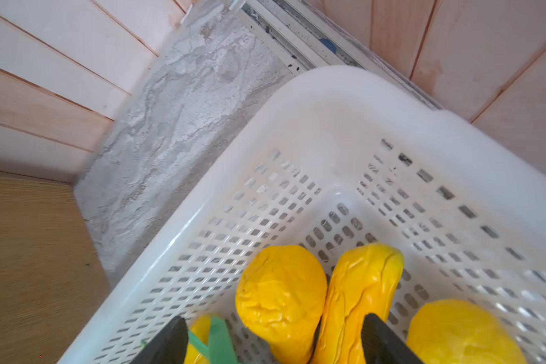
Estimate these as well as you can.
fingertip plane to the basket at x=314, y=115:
6.2 cm.
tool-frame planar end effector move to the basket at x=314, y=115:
2.4 cm to the right, then 7.1 cm up.
